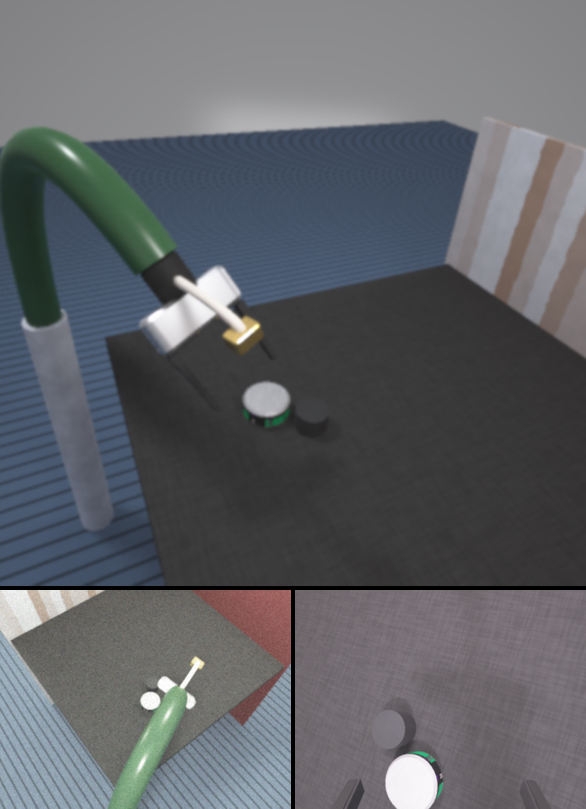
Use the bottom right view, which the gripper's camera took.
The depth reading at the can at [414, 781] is 0.264 metres.
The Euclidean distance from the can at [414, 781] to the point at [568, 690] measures 0.251 metres.
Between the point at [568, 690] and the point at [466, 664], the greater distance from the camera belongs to the point at [466, 664].
